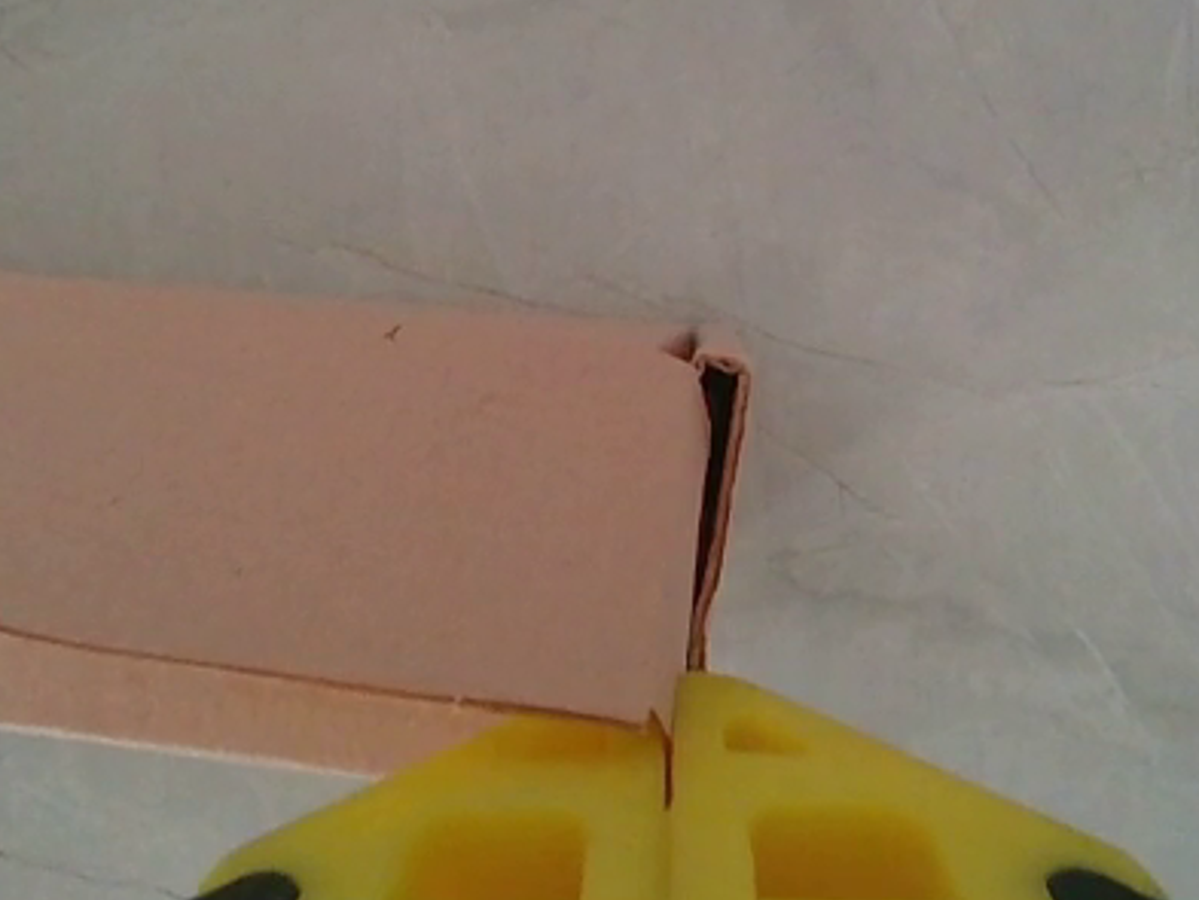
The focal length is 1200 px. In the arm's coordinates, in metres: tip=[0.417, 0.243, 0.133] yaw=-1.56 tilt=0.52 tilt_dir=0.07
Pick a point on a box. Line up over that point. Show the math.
Box: pixel (279, 529)
Going straight down, the gripper lands at: (688, 532)
Gap right in the image: about -0.030 m
Gap up in the image: about 0.017 m
Image right, in the arm's axes = (cos(yaw), sin(yaw)) = (cos(-1.56), sin(-1.56)) = (0.011, -1.000)
Image up, in the arm's axes = (-sin(yaw), cos(yaw)) = (1.000, 0.011)
Move = gap right * image right + gap up * image up = -0.030 * (0.011, -1.000) + 0.017 * (1.000, 0.011) = (0.017, 0.030) m
Goal = tip + move = (0.417, 0.243) + (0.017, 0.030) = (0.434, 0.273) m
Distance to move = sqrt(0.017^2 + 0.030^2) = 0.034 m
Lined up before the move (within 0.02 m)? 0.034 >= 0.02, so no
